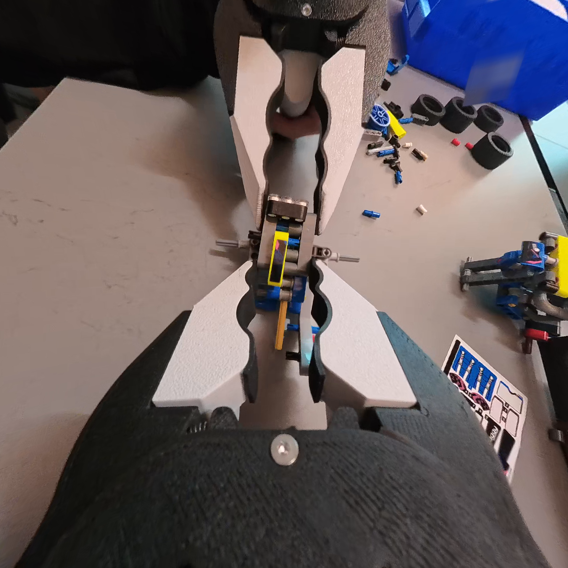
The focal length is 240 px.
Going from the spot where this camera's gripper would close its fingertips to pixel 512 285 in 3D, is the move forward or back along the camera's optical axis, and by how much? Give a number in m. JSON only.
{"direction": "forward", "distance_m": 0.060}

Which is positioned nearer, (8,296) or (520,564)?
(520,564)

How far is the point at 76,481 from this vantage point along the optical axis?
4.8cm

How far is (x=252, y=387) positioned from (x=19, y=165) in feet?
0.729

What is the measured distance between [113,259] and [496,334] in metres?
0.322

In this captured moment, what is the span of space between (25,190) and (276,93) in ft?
0.574

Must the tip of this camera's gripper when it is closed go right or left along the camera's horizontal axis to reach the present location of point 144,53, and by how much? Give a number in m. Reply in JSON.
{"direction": "left", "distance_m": 0.115}

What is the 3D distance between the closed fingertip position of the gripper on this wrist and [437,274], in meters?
0.167

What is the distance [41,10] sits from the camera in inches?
6.70

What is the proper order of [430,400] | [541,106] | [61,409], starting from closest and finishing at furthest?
[430,400] → [61,409] → [541,106]

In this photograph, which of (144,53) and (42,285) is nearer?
(42,285)

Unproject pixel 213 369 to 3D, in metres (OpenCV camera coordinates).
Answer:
(-0.021, 0.025, 0.070)

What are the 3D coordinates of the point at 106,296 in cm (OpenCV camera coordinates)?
(-11.1, 0.8, 14.8)

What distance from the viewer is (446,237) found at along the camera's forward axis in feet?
0.828

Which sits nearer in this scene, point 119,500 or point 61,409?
point 119,500

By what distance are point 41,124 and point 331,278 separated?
0.797ft

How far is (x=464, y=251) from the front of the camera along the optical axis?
25.2cm

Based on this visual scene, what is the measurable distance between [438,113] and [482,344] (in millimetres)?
299

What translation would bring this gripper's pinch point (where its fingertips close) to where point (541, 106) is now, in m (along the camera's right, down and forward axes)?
(0.431, -0.283, 0.246)

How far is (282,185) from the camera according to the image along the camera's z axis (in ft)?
0.718

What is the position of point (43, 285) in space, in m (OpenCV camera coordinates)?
(-0.143, 0.001, 0.141)

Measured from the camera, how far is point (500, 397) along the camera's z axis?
197 mm

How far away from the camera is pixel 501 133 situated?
1.232 ft

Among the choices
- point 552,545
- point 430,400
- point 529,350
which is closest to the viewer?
point 430,400

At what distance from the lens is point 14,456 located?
11.3cm

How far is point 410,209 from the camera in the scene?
25.4 centimetres

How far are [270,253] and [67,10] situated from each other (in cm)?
23.5
